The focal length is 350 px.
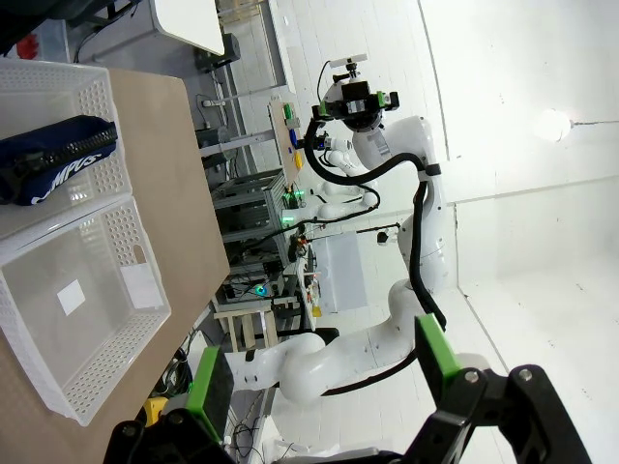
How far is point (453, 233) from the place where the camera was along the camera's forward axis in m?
3.51

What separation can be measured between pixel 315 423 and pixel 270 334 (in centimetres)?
85.5

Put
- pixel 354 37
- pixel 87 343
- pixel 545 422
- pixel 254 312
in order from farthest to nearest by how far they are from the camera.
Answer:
pixel 354 37 → pixel 254 312 → pixel 87 343 → pixel 545 422

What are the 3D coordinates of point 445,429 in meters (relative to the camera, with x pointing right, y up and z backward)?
(0.034, -0.046, -0.071)

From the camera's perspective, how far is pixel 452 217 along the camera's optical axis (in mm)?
3462

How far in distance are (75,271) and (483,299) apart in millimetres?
3591

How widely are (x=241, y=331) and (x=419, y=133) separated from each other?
187.6 centimetres

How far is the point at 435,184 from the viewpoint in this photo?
68.6 cm

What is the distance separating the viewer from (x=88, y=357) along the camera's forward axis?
44.9 cm

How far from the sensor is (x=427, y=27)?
2951 millimetres

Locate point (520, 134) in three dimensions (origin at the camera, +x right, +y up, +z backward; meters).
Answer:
(2.312, 1.112, -3.113)

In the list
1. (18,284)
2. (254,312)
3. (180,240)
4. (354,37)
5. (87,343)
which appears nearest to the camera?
(18,284)

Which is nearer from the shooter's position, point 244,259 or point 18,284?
point 18,284

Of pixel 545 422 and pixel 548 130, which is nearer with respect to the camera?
pixel 545 422

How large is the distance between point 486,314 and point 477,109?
205.3cm

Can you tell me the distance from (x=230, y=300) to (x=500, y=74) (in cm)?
337.7

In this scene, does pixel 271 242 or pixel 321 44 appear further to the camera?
pixel 321 44

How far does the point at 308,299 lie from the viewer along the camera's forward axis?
210.7 centimetres

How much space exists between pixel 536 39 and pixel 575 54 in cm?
57.1

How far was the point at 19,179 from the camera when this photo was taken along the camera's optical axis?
0.30 m

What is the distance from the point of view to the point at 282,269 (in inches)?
89.17

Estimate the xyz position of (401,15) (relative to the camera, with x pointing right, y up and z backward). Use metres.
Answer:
(1.007, 2.275, -2.969)

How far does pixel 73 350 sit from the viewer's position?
0.43 meters
